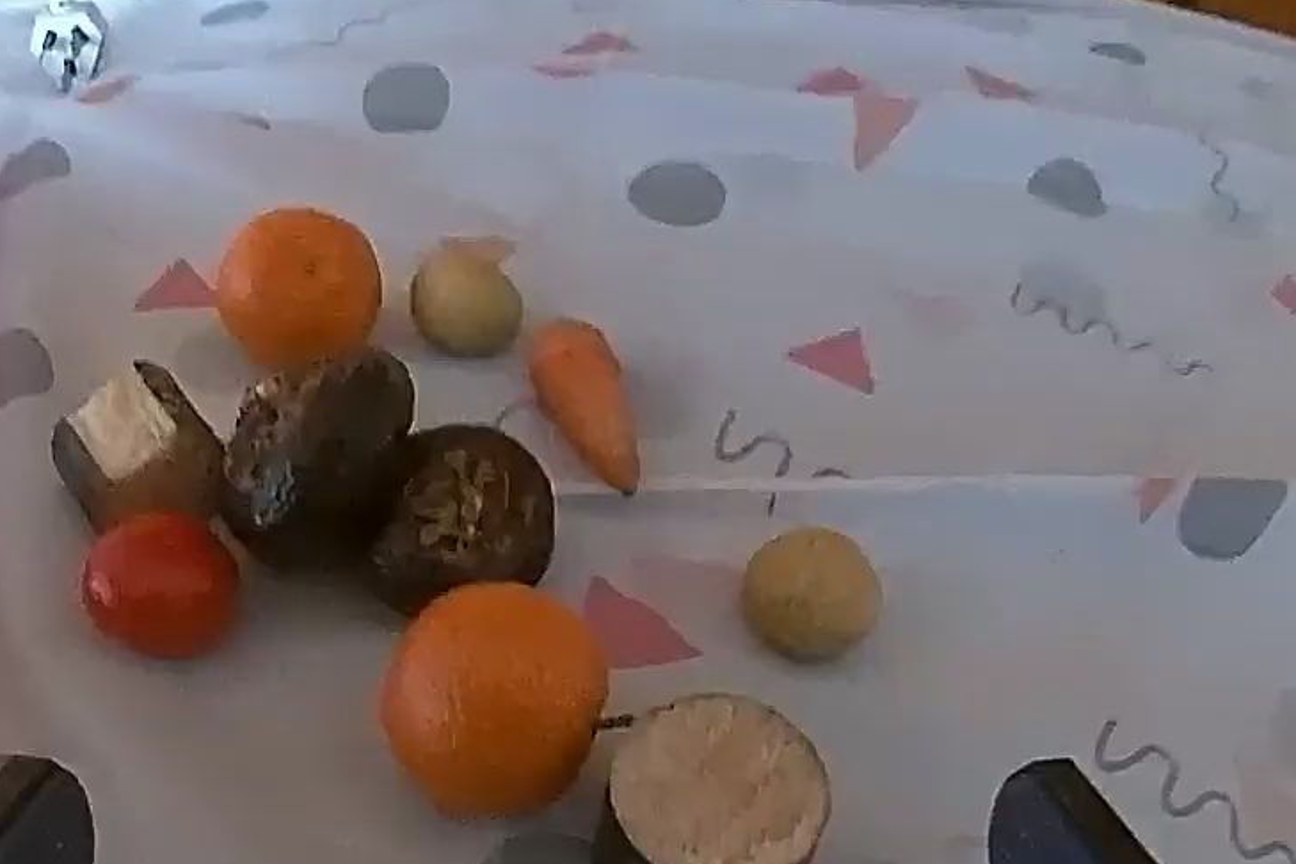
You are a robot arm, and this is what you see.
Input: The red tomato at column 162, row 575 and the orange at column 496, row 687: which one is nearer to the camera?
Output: the orange
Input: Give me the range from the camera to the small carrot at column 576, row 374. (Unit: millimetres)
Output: 252 mm
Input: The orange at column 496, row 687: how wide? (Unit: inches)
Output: 1.3 in
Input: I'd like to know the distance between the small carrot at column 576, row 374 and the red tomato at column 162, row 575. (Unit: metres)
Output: 0.105 m
